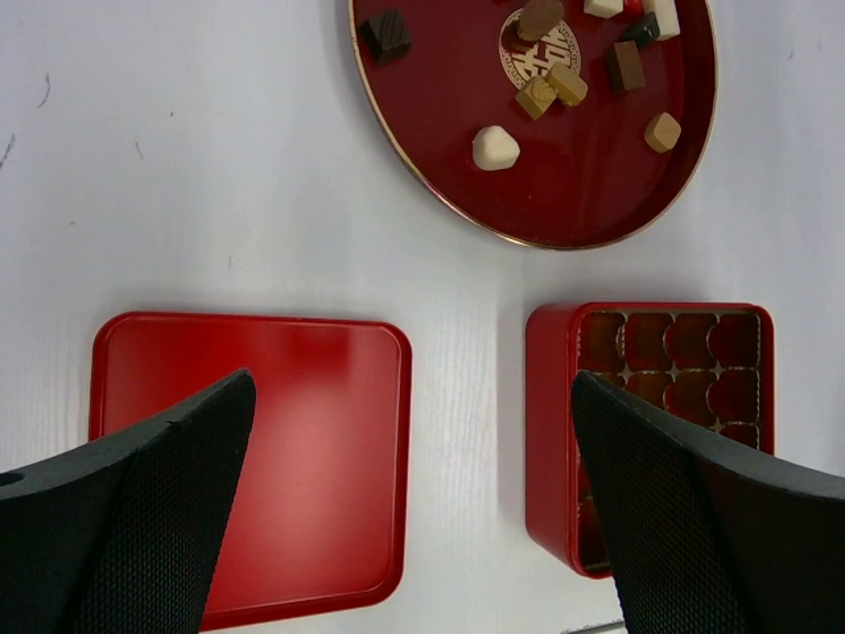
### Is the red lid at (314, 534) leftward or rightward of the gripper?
Left, judging by the image.

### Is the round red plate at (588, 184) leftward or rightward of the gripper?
Right, judging by the image.

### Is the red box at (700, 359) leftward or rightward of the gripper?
Right, judging by the image.

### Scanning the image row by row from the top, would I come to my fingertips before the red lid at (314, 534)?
Yes.

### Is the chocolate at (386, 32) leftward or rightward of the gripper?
Left, judging by the image.

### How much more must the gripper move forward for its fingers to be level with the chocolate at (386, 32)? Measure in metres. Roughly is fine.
Around 0.27 metres forward.

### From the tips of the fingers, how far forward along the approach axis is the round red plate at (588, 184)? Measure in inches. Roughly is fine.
10 inches.

